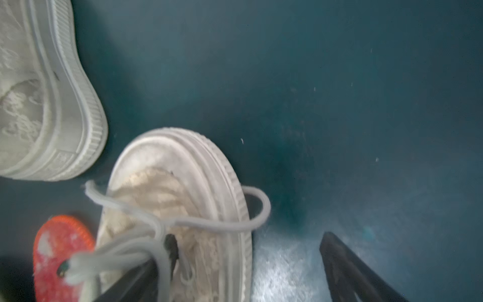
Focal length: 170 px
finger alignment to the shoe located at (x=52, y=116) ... left 14.7 cm; up 5.1 cm
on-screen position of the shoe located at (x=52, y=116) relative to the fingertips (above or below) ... above
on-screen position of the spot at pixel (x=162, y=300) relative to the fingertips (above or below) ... below
